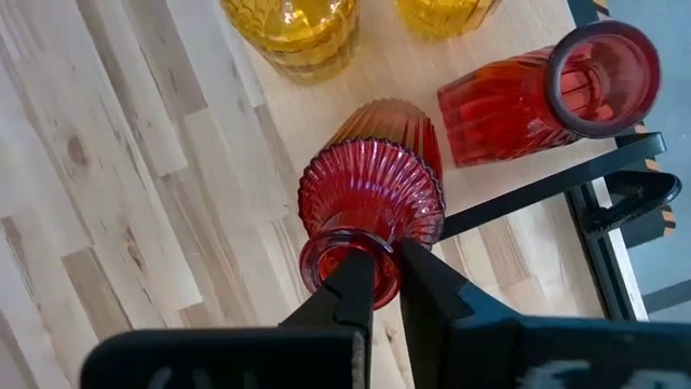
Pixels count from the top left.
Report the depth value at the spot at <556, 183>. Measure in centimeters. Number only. 19.5
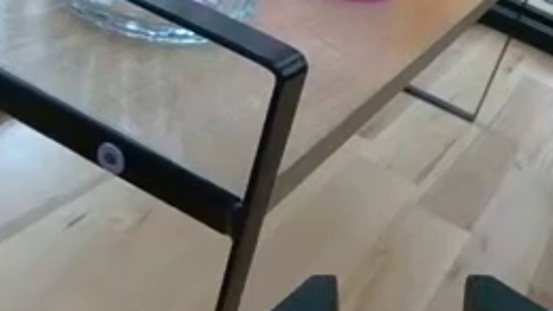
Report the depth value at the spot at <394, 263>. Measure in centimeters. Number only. 37.2
